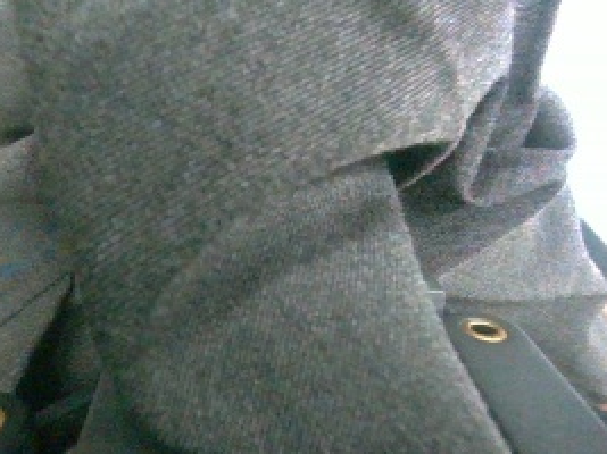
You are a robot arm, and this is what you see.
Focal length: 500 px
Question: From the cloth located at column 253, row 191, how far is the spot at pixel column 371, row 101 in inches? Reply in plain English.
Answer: The cloth located at column 253, row 191 and the spot at pixel column 371, row 101 are 0.8 inches apart.

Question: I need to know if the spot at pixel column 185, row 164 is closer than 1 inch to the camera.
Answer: No

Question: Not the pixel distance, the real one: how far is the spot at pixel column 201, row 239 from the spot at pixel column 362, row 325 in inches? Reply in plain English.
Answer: A string stretched from the spot at pixel column 201, row 239 to the spot at pixel column 362, row 325 would measure 0.9 inches.

